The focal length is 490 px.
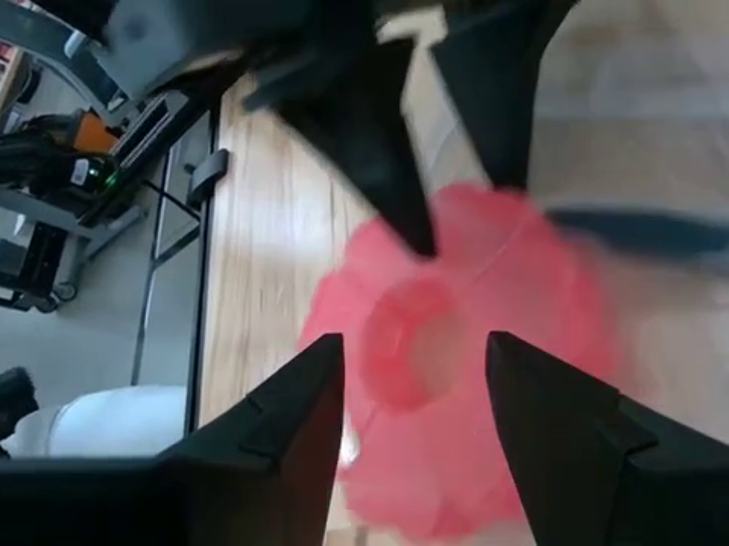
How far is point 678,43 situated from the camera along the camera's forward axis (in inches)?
7.10

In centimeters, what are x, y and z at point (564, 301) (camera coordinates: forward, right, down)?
(17.7, 7.2, 1.0)

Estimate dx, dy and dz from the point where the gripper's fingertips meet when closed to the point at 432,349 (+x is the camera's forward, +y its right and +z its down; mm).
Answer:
(104, 17, 15)

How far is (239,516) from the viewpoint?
0.141 ft

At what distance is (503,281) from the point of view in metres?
0.196

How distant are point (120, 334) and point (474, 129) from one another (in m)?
2.726

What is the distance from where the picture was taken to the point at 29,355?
11.504 feet

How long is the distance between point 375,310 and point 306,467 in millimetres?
170

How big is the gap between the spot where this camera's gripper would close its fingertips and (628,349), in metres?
0.089

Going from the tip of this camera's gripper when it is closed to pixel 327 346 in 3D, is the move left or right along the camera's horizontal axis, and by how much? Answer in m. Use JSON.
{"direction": "left", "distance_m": 0.019}

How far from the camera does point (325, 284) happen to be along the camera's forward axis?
0.887 ft

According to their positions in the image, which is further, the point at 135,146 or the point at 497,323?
the point at 135,146

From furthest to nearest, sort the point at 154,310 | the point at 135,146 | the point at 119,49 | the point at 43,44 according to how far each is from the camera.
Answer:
1. the point at 154,310
2. the point at 43,44
3. the point at 135,146
4. the point at 119,49

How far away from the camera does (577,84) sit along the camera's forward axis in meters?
0.205

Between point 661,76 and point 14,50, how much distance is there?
3418mm

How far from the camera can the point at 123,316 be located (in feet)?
8.596

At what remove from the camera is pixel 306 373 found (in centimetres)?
8.1

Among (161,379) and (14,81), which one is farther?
(14,81)

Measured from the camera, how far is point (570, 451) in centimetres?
7.2

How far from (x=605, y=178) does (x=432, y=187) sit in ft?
0.279

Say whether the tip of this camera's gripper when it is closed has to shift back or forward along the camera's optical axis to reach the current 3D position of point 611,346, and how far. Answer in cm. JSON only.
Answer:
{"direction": "forward", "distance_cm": 5.4}

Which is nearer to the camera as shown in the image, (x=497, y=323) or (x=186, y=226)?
(x=497, y=323)

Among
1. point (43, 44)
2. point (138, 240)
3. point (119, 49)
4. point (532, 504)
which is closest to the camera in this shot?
point (532, 504)

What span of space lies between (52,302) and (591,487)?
389.3 centimetres

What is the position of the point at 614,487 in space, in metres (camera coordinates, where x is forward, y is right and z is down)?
(0.062, 0.032, 0.027)

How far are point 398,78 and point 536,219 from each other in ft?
0.271

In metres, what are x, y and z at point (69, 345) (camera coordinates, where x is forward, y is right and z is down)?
(3.047, -1.818, 0.444)
